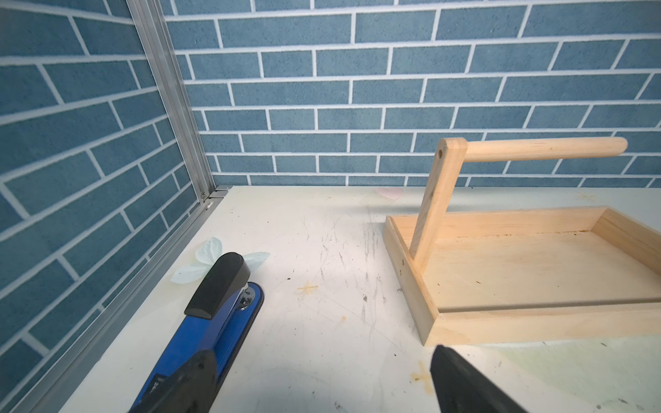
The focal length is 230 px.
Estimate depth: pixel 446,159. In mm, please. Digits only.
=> 165
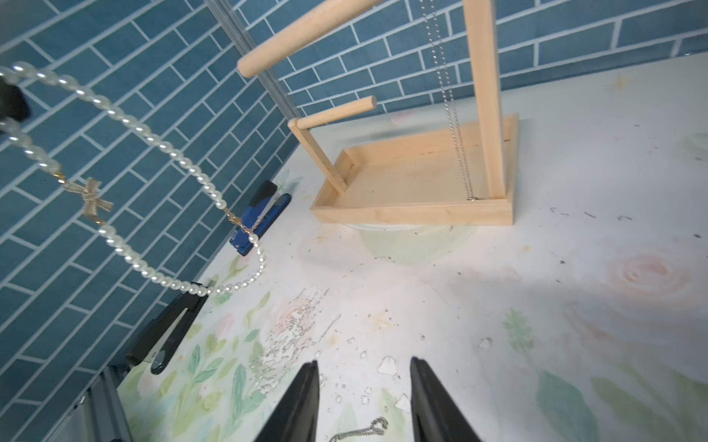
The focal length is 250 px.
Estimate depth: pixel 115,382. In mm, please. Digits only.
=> 480
